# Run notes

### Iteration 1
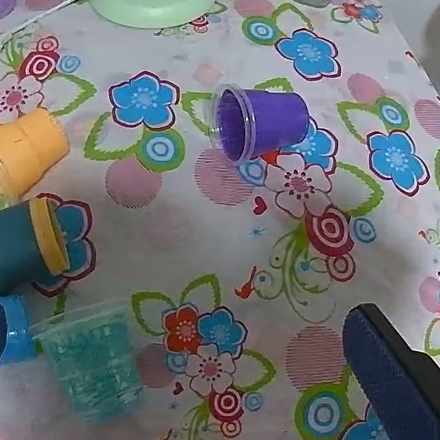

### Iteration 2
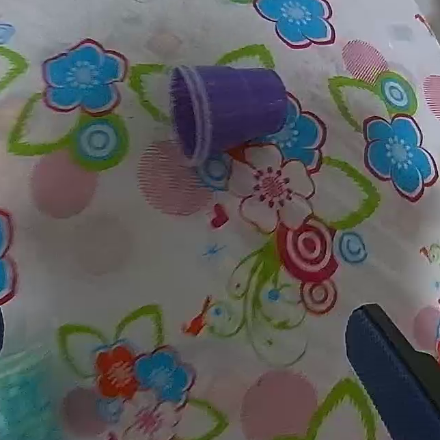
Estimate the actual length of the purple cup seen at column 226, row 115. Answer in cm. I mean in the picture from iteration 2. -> Probably 8.8 cm.
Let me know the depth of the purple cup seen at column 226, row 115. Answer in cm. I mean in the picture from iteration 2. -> The camera is 27.7 cm from the purple cup seen at column 226, row 115.
